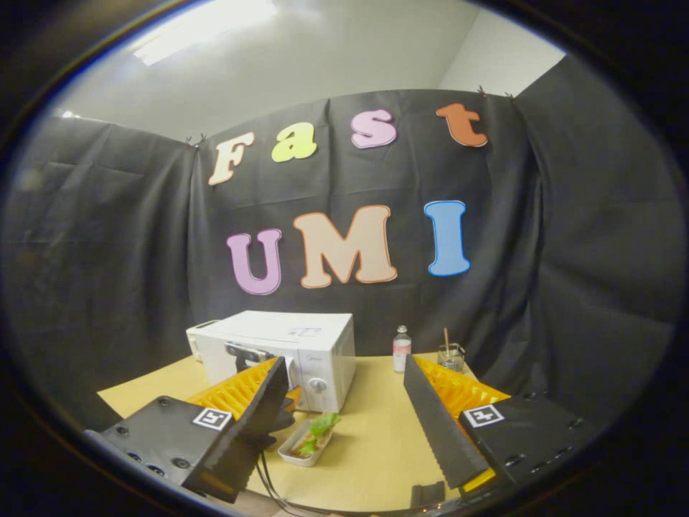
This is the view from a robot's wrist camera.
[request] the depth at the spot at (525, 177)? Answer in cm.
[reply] about 66.8 cm
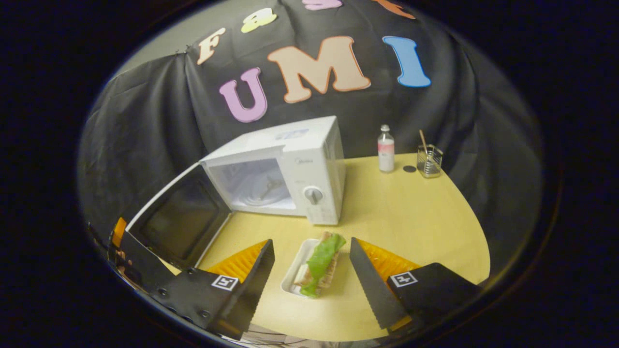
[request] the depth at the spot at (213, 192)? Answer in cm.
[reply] about 44.8 cm
